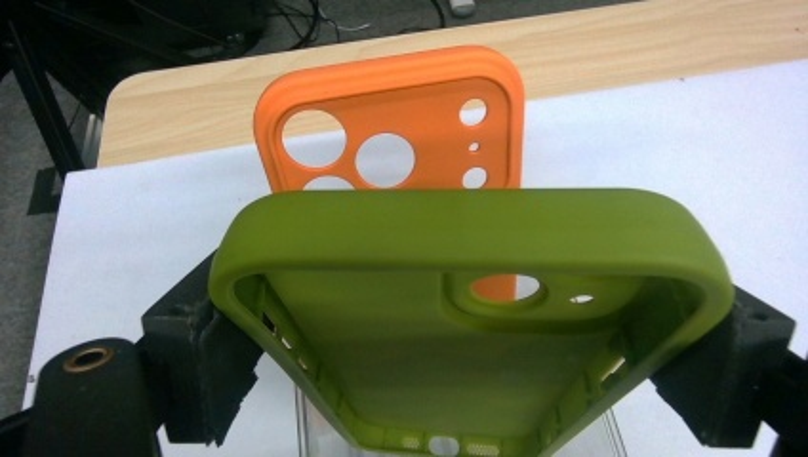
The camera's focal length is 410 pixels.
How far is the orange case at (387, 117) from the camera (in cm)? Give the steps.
True span: about 7.1 cm
Edges: (254, 119), (522, 116)
Apparent span = sqrt((522 - 254)^2 + (119 - 116)^2) = 268 px
Depth = focal length * true span / apparent span = 410 * 7.1 / 268 = 10.9 cm
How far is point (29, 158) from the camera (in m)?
1.07
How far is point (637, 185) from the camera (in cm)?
24.1
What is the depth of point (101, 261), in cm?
23.6
